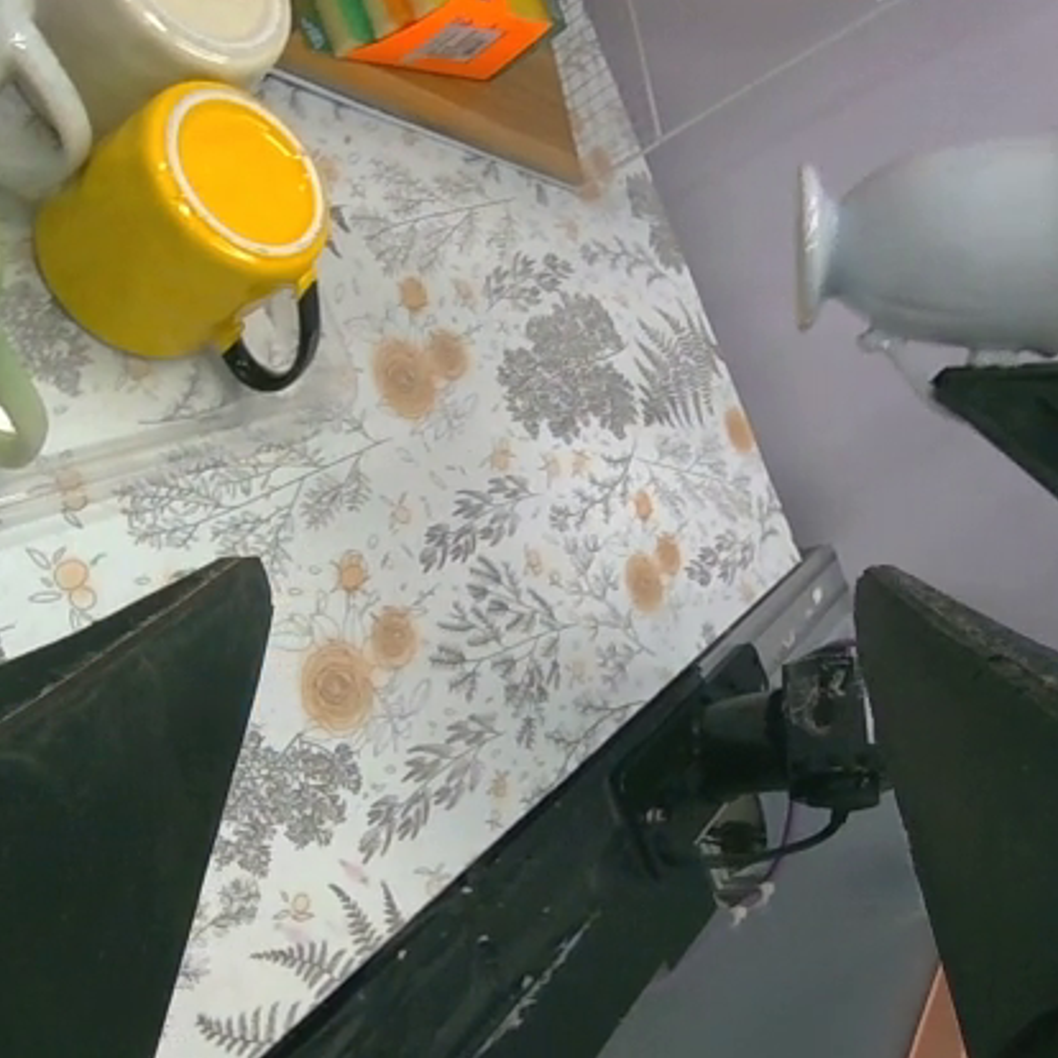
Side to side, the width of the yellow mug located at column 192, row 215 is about 9.5 centimeters.
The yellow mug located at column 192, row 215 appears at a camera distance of 35.7 centimeters.
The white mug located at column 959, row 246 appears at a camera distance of 35.0 centimeters.
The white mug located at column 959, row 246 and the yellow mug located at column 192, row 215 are 27.2 centimeters apart.
